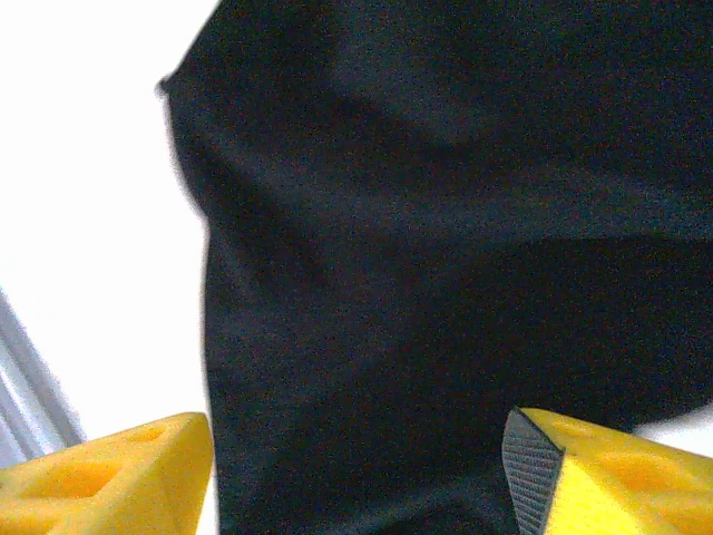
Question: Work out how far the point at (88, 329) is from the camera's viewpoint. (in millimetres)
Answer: 220 mm

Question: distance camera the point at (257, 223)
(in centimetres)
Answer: 17.0 cm

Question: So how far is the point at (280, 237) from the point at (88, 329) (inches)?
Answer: 4.9 in

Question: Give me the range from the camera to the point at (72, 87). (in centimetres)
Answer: 22.6 cm

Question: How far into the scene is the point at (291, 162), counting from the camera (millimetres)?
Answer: 158 mm

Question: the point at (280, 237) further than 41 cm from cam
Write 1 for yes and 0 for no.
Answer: 0

